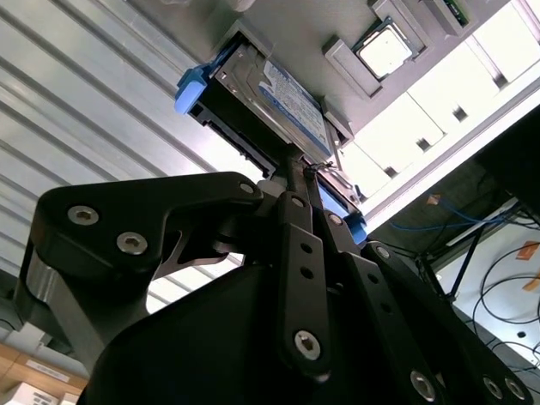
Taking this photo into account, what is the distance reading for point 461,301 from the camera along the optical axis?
1.35 m

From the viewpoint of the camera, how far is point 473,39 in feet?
0.90

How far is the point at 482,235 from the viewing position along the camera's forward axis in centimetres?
118.8

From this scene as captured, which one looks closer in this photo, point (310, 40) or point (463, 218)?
point (310, 40)

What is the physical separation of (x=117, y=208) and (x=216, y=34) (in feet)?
0.78

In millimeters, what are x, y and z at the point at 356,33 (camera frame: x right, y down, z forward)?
(69, -134, 266)

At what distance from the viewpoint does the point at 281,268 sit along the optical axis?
82 millimetres

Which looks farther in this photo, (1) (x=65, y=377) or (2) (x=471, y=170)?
(2) (x=471, y=170)

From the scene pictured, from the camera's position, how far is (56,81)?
30.1cm

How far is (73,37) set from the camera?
0.925 ft

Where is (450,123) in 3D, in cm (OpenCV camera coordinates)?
(16.6, -7.3, 31.1)

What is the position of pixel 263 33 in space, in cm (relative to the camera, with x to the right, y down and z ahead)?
(-0.5, -13.5, 26.9)

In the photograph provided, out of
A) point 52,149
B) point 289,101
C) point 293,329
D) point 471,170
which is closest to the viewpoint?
point 293,329

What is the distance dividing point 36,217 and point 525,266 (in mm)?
1552

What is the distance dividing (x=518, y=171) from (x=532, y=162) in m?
0.04

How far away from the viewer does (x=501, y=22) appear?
265mm

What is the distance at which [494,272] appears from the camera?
1264 mm

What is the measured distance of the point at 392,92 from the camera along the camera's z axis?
0.949 ft

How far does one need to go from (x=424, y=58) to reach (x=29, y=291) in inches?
11.81

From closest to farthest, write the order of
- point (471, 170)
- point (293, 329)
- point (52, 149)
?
point (293, 329) < point (52, 149) < point (471, 170)

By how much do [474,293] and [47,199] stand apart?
1.55 metres

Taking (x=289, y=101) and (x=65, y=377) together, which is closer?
(x=289, y=101)

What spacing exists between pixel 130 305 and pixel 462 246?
4.554ft
